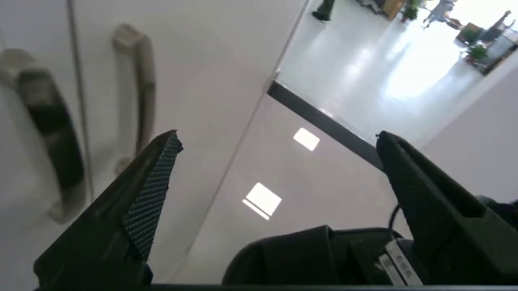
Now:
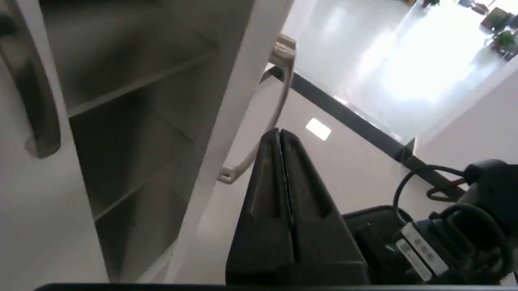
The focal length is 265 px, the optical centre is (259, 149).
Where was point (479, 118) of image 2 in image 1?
[460, 131]
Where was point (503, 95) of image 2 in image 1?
[480, 110]
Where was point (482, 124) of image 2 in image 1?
[463, 137]
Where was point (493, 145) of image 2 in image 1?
[474, 156]
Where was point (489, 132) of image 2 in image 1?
[470, 145]
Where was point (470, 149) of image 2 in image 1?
[453, 161]
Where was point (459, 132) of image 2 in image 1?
[442, 144]
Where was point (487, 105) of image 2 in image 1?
[467, 119]
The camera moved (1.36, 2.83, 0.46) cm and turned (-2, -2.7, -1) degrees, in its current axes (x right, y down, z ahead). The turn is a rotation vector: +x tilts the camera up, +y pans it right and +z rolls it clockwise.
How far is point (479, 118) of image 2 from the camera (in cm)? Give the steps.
In image 1: (460, 131)
Lens distortion: small
Without the rotation = (460, 131) rotated by (2, 2.7, 1) degrees = (481, 125)
Shift in y = 125 − 118 = 7 px, too small to triangulate
Depth by eye ≈ 105.8 cm
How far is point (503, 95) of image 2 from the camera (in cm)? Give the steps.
In image 1: (480, 110)
Lens distortion: small
Without the rotation = (480, 110) rotated by (2, 2.7, 1) degrees = (504, 103)
Shift in y = 103 − 95 = 8 px, too small to triangulate
Depth by eye ≈ 99.9 cm
